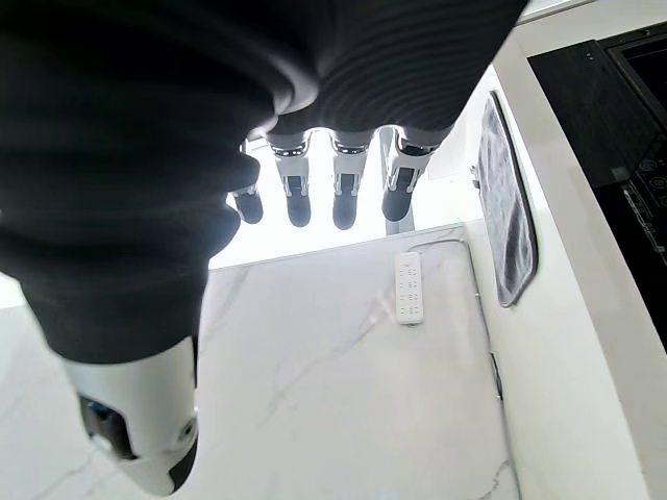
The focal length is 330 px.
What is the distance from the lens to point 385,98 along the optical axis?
0.081 m

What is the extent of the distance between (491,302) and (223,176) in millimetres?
734

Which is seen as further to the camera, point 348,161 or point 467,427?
point 467,427

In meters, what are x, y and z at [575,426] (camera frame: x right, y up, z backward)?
(0.236, -0.147, -0.301)

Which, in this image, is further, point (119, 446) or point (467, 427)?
point (467, 427)

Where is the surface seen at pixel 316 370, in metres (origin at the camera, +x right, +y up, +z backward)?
(-0.007, -0.276, -0.868)

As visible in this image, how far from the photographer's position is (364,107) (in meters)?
0.083

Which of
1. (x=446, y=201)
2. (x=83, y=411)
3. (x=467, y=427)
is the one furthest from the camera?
(x=446, y=201)

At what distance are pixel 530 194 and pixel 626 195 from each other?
0.083 metres

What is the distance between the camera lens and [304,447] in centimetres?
79.7

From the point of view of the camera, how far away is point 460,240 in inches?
35.85

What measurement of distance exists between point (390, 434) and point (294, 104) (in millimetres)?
820

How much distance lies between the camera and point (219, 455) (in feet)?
2.770

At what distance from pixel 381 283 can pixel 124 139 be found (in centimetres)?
90.0

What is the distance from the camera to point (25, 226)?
4.7 centimetres

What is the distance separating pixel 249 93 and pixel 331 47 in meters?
0.020

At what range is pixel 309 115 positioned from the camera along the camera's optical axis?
0.087 m

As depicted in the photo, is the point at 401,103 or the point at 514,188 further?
the point at 514,188

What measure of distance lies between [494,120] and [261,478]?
88.0 cm

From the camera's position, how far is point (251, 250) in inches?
43.90

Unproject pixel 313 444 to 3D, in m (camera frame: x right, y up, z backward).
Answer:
(-0.014, -0.430, -0.793)

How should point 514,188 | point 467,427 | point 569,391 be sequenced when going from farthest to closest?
point 467,427 > point 514,188 > point 569,391

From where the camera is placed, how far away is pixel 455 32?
6.5 cm
